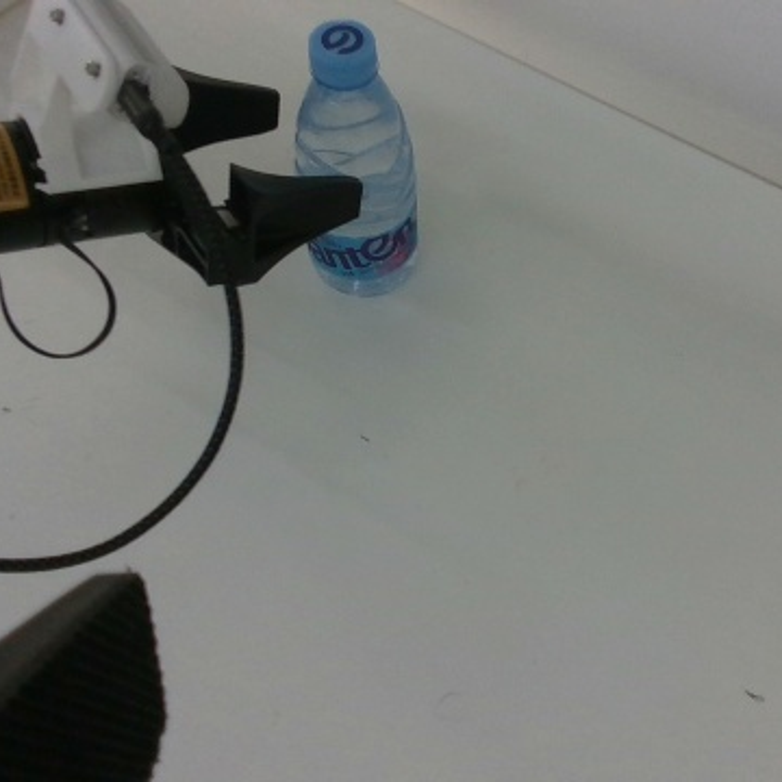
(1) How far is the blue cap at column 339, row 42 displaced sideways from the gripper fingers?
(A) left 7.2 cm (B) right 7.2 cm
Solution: A
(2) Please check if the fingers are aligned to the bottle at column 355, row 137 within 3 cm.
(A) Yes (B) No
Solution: B
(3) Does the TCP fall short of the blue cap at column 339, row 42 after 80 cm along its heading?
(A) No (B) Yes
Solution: A
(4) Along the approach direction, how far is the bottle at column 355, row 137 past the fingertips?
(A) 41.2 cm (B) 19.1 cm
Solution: A
